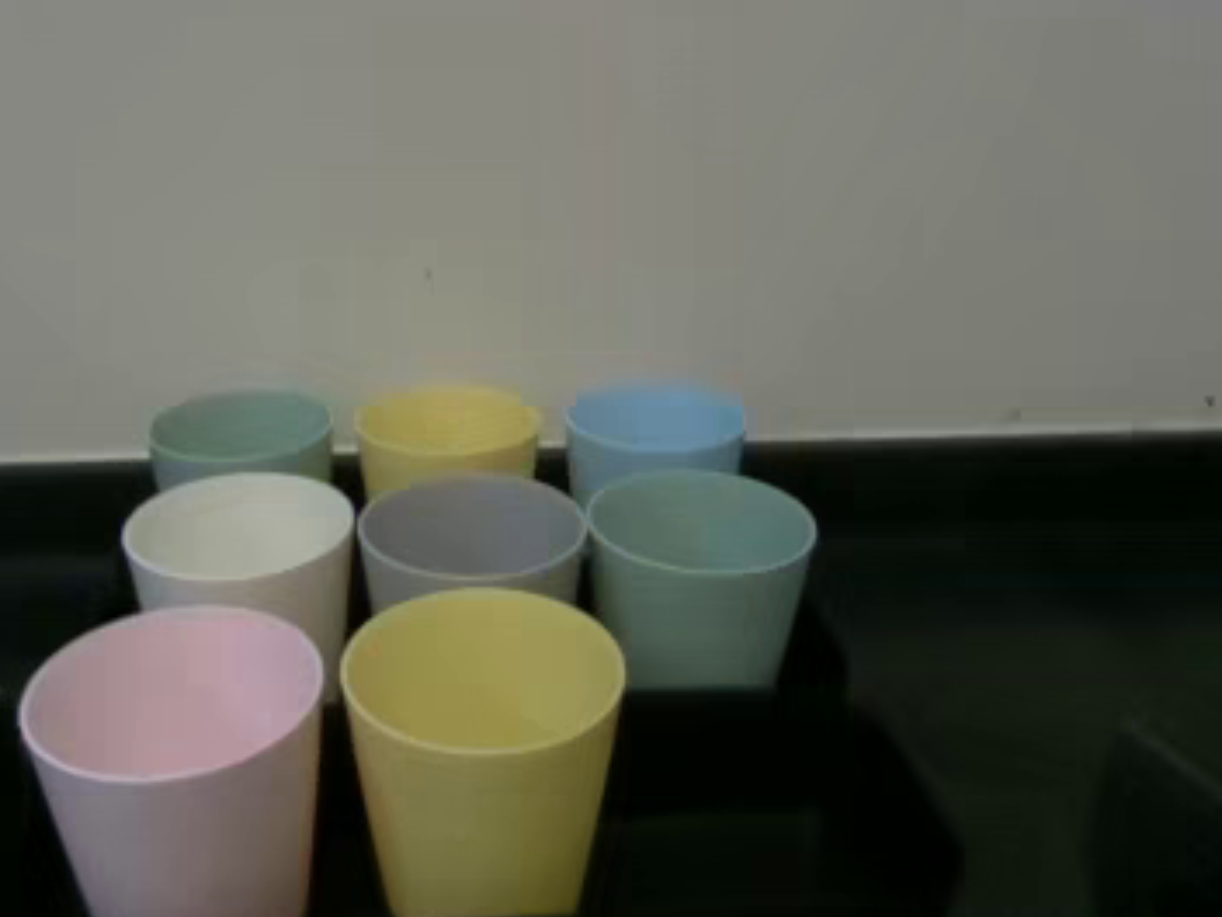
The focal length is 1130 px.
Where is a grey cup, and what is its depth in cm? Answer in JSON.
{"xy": [470, 529], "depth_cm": 41.3}
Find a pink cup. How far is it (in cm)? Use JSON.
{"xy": [168, 710], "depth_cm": 32.5}
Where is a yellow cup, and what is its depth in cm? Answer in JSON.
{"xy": [487, 675], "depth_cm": 34.0}
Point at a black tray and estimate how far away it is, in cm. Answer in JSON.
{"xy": [779, 856], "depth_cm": 35.6}
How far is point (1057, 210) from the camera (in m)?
0.529
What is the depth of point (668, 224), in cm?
51.0
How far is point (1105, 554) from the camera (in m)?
0.548
